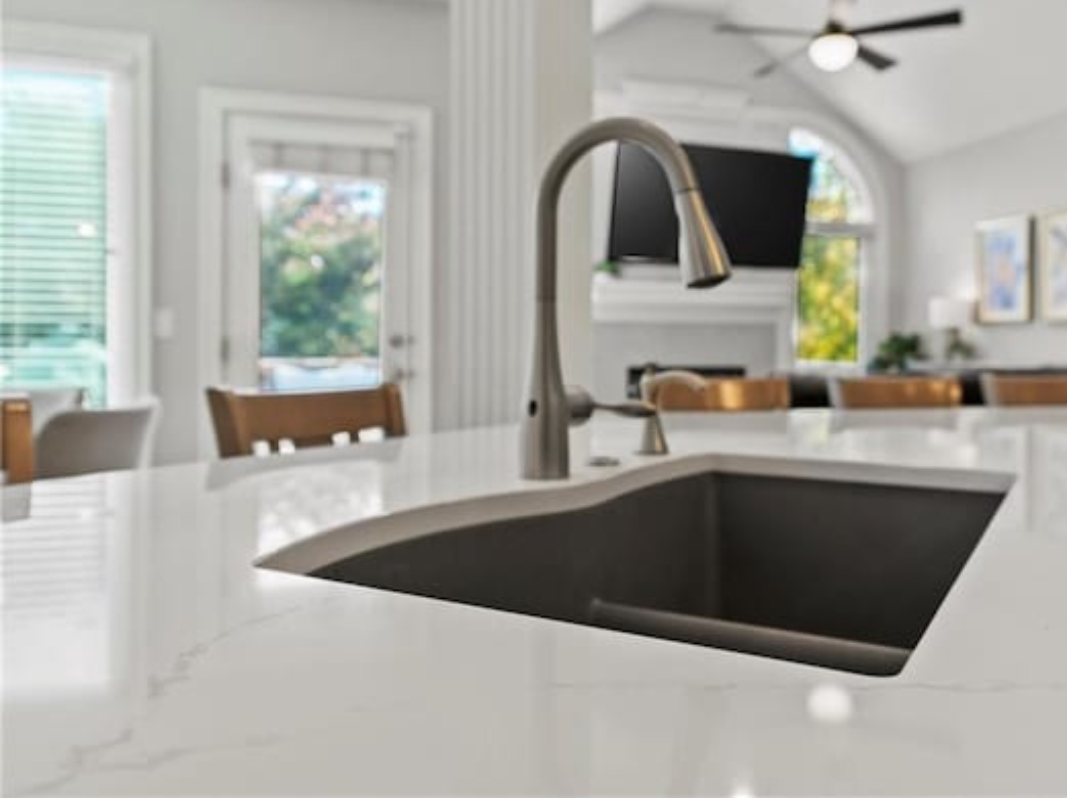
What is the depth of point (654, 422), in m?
1.209
